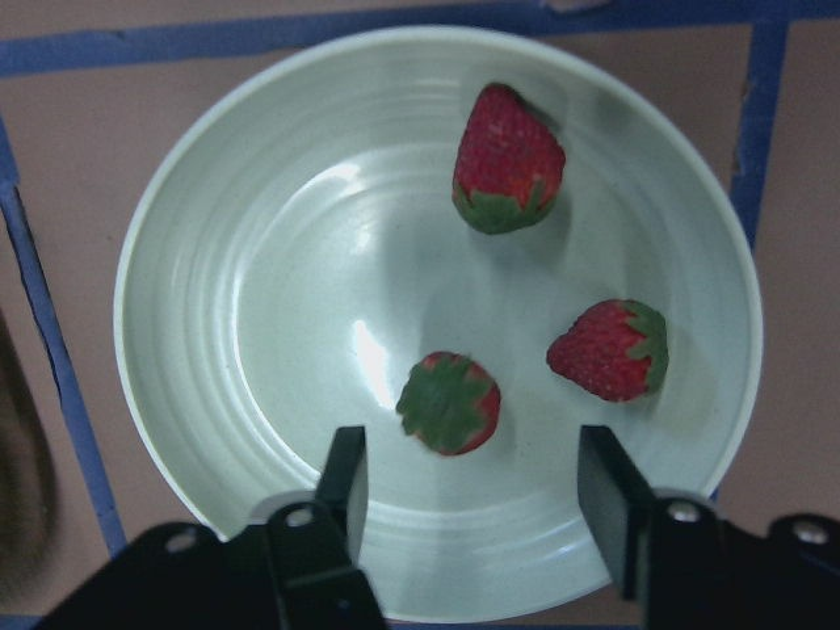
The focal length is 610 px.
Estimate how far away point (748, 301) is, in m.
0.173
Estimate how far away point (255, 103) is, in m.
0.164
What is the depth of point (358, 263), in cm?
19.4
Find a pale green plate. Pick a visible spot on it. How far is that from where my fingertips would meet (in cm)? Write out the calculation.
Where the fingertips would meet: at (474, 461), depth ≈ 15.9 cm
Pale green plate: at (198, 302), depth ≈ 19.5 cm
Forward = object depth - fingertip depth = 19.5 - 15.9 = 3.6 cm
Right of the fingertips ≈ -8.5 cm
Down from the fingertips ≈ -4.2 cm
Distance = √(forward² + right² + down²) = √(3.6² + (-8.5)² + (-4.2)²) = 10.1 cm
